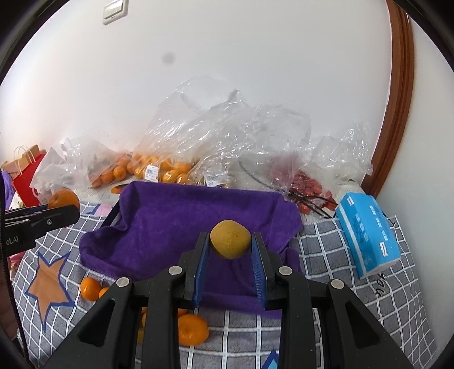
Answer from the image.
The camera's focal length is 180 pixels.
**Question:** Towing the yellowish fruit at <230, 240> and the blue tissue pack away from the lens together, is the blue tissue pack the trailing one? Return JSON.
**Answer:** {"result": "no"}

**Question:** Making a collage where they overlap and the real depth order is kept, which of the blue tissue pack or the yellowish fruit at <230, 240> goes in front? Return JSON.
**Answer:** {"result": "the yellowish fruit"}

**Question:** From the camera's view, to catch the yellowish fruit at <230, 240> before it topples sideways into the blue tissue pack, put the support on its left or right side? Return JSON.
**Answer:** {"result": "right"}

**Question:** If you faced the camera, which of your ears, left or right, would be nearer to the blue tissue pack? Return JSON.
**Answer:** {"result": "left"}

